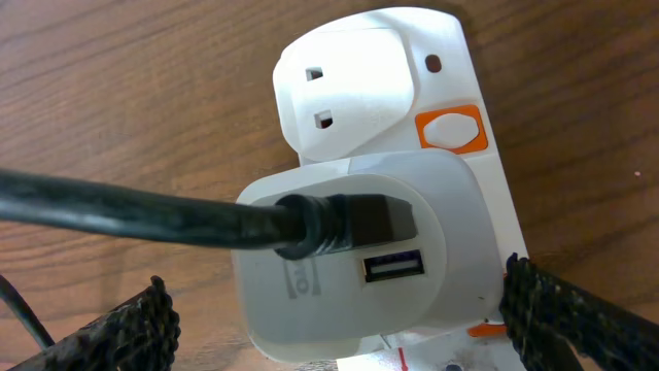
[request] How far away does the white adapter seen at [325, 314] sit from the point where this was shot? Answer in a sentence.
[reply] It's about 7.7 cm away.
